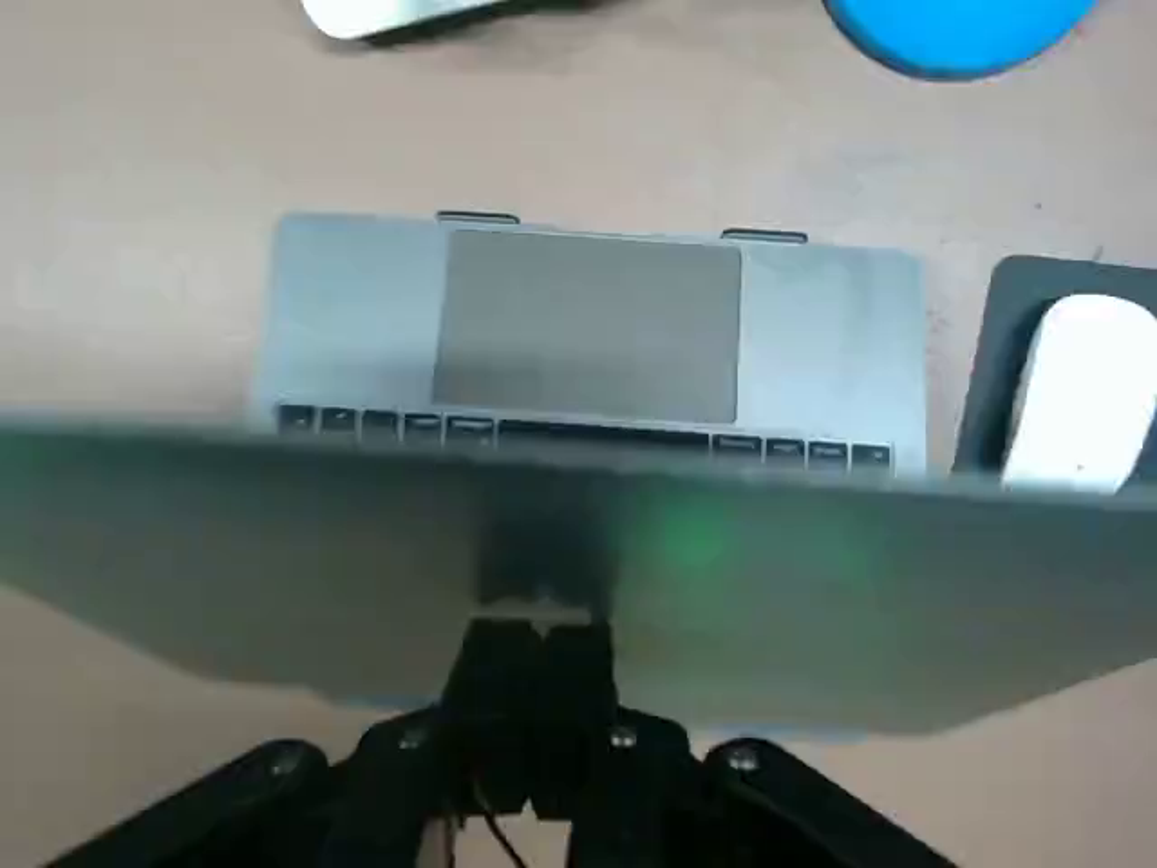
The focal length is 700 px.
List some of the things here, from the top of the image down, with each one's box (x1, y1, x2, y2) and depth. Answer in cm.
silver metal device: [249, 213, 926, 474], 31.7 cm
dark gray mouse pad: [955, 255, 1157, 483], 34.3 cm
white computer mouse: [1002, 295, 1157, 494], 32.7 cm

